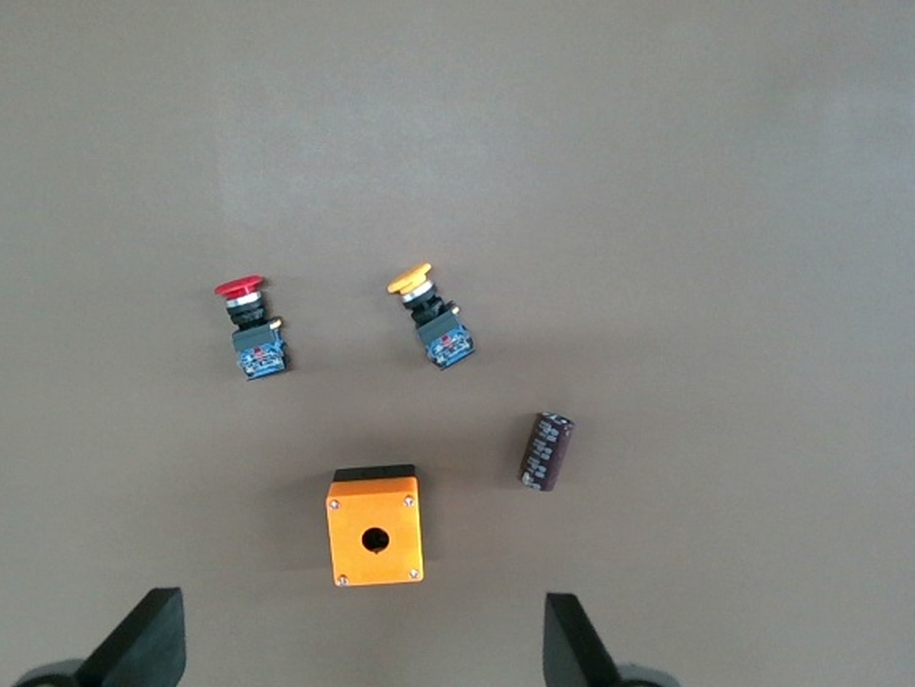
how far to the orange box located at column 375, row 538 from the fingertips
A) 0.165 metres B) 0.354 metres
B)
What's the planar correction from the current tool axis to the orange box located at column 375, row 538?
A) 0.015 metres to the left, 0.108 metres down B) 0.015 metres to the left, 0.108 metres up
A)
